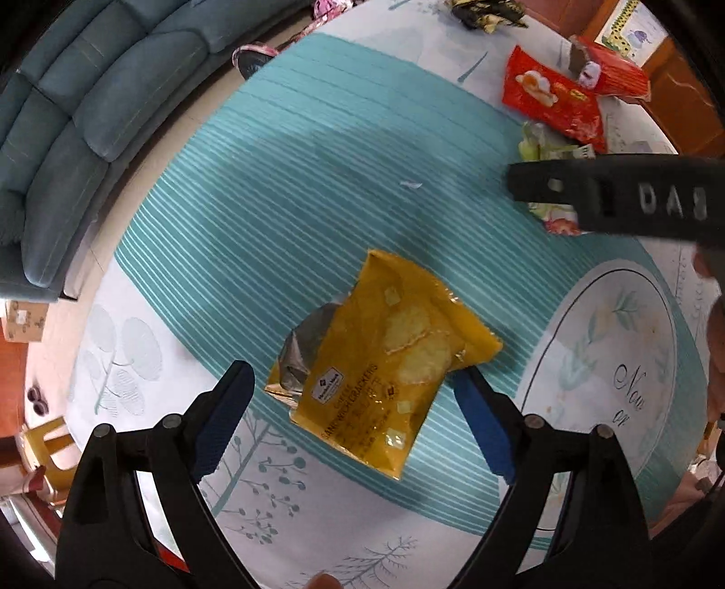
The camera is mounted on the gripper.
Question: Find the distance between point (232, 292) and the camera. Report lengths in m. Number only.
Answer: 0.120

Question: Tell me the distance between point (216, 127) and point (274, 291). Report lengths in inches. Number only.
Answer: 4.4

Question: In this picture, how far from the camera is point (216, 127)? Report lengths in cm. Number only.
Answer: 13.5

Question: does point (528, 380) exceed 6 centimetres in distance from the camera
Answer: Yes

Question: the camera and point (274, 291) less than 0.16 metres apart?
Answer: Yes

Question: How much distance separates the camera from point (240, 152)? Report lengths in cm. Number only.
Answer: 13.1

